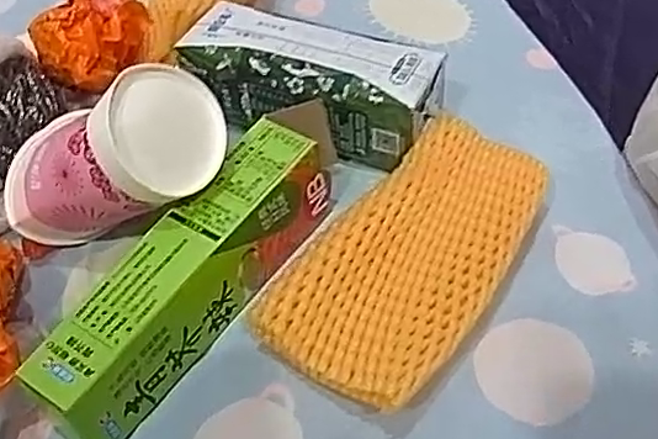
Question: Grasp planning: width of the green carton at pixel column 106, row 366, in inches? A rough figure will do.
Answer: Just about 2 inches.

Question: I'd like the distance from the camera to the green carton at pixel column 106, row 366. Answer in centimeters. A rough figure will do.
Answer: Depth: 25 centimeters.

